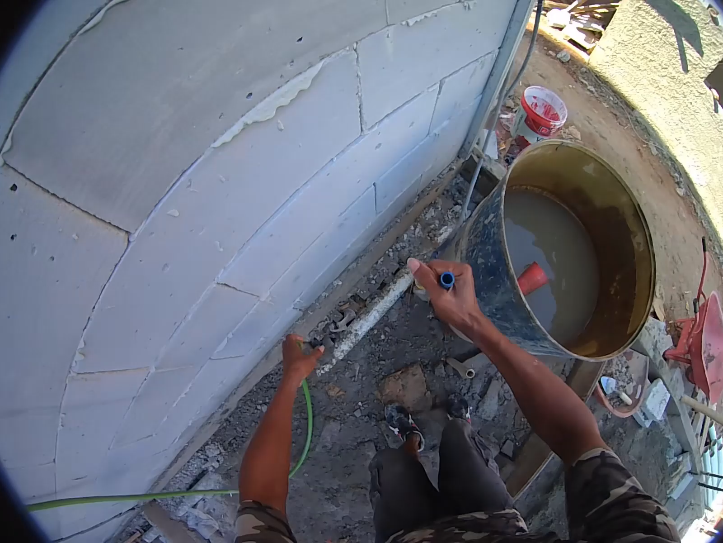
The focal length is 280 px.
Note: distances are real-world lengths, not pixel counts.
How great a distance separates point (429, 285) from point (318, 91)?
11.52 inches

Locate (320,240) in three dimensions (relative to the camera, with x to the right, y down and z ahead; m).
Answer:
(-0.101, -0.076, 0.670)

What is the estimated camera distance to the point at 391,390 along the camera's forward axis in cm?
120.1

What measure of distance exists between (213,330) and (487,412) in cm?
128.4

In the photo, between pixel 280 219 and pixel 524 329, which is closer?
pixel 280 219

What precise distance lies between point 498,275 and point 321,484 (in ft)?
4.263

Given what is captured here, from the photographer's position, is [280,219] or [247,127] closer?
[247,127]

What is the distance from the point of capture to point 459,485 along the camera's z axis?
0.520 meters

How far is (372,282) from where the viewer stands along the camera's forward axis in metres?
1.288

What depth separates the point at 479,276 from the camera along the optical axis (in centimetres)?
65.8

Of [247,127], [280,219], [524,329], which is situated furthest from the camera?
[524,329]

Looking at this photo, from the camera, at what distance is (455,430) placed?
0.728m

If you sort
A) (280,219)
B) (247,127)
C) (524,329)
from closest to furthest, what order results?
(247,127) → (280,219) → (524,329)

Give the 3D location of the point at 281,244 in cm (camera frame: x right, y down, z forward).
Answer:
(-15.5, -5.2, 52.5)

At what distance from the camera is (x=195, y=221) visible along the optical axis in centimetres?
30.9

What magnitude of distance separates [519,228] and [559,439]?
764 millimetres

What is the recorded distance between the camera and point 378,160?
0.585 metres

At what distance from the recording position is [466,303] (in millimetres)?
348

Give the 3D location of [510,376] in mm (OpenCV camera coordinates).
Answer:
(202, 146, 323)

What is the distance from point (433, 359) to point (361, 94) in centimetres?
116.9

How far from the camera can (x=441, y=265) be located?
360mm

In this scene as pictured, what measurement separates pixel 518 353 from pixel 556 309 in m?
0.678
